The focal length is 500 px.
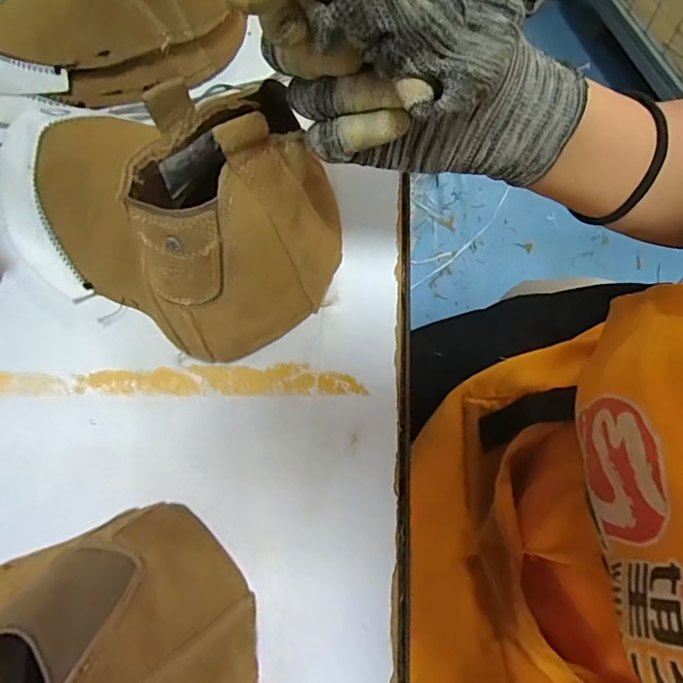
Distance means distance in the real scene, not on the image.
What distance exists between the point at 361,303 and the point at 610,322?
0.560 feet

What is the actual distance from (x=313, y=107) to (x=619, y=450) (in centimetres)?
23.9

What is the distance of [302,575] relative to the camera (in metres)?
0.308

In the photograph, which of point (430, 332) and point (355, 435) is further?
point (430, 332)

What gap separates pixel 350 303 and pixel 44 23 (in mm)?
324

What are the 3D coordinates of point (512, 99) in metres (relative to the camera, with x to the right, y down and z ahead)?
(0.074, -0.105, 0.199)

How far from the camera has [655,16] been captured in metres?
1.049

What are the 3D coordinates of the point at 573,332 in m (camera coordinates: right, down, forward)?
(0.230, -0.009, 0.472)

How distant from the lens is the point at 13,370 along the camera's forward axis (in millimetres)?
375

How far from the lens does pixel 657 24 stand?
104.6cm

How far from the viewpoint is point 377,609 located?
0.296 meters

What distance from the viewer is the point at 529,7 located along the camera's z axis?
55.26 inches

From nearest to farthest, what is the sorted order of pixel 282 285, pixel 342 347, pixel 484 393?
pixel 282 285 → pixel 342 347 → pixel 484 393

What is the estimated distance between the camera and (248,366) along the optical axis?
34.9 cm

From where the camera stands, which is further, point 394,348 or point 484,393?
point 484,393

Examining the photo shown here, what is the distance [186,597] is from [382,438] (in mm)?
126

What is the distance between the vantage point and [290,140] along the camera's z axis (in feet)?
0.815

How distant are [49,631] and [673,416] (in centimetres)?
27.8

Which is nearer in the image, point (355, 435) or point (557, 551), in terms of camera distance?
point (355, 435)

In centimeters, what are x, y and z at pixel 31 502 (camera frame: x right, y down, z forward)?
(-18.1, 9.2, 34.7)

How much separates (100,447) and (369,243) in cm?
21.7

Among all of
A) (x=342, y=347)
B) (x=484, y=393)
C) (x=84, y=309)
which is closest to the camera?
(x=342, y=347)

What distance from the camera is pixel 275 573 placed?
0.311 metres
